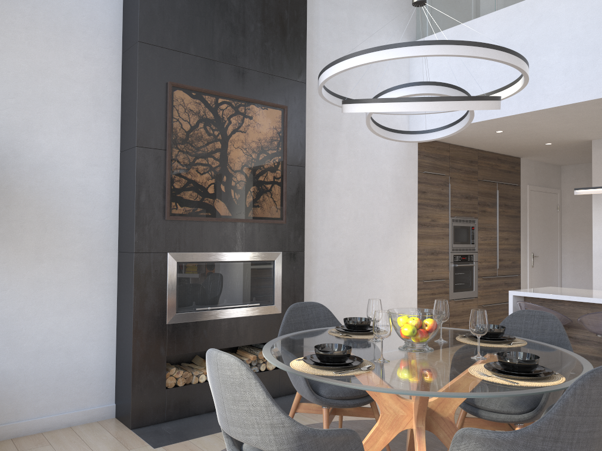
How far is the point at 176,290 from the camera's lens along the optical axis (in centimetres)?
378

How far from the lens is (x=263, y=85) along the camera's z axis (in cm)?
426

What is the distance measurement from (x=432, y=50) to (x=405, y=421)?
5.59ft

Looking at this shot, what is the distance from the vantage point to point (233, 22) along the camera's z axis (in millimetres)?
4094

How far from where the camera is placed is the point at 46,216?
3530mm

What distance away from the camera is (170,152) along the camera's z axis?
12.2 feet

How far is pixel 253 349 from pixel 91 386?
4.08ft

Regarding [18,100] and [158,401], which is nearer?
[18,100]

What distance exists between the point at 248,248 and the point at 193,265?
50 cm

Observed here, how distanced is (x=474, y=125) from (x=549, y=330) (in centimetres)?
289

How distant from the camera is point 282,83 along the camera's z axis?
438cm

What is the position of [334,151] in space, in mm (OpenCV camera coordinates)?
(329, -731, 5165)

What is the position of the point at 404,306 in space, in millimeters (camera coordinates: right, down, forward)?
(1150, 896, 5780)

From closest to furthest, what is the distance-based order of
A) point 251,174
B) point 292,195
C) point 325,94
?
point 325,94 < point 251,174 < point 292,195

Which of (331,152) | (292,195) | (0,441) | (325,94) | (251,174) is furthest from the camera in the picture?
(331,152)

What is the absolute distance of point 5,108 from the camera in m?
3.39

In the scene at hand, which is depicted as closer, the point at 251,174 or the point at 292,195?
the point at 251,174

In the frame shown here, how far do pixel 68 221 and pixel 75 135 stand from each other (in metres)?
0.60

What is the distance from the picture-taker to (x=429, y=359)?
2.33 m

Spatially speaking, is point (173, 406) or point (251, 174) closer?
point (173, 406)

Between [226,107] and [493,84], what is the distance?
2.69m

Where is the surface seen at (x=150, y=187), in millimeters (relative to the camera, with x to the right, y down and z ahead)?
(-1053, -266, 3656)

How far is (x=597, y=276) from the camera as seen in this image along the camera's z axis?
19.6ft
